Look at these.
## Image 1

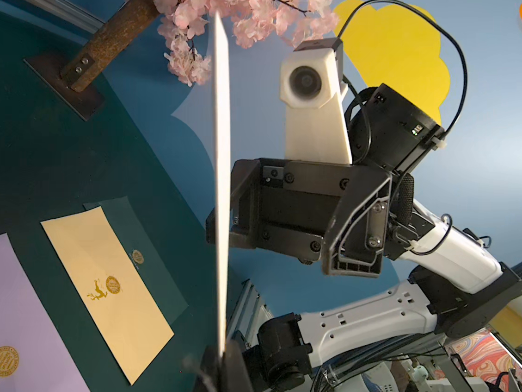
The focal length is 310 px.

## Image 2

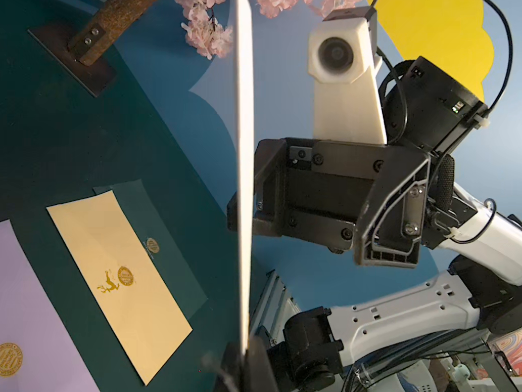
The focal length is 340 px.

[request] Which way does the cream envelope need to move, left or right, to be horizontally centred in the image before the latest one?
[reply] right
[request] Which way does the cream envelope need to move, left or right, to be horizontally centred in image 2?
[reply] right
